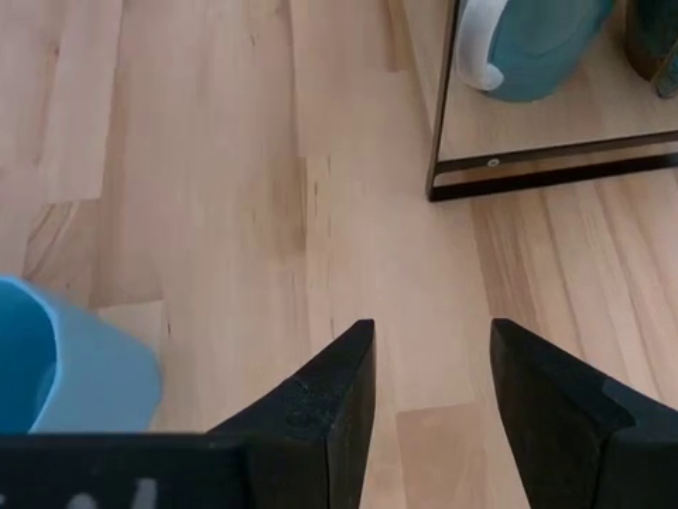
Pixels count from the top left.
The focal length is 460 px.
Alignment to the blue mug at (26, 376), two components please: lateral and vertical.
(1) 219 millimetres right; 96 millimetres down (2) 219 millimetres right; 96 millimetres up (3) 219 millimetres left; 96 millimetres up (4) 219 millimetres left; 96 millimetres down
(4)
Alignment to the white handle at (480, 21), two components please: lateral and vertical.
(1) 22 millimetres left; 80 millimetres down (2) 22 millimetres left; 80 millimetres up (3) 22 millimetres right; 80 millimetres down (4) 22 millimetres right; 80 millimetres up
(4)
What's the forward offset of the white handle at (480, 21) from the fingertips along the tool axis?
(1) 73 millimetres (2) 104 millimetres
(2)
How far should the end effector advance along its axis to be level with the blue mug at (26, 376)?
(1) 195 millimetres (2) 321 millimetres (3) 119 millimetres (4) 526 millimetres
(3)
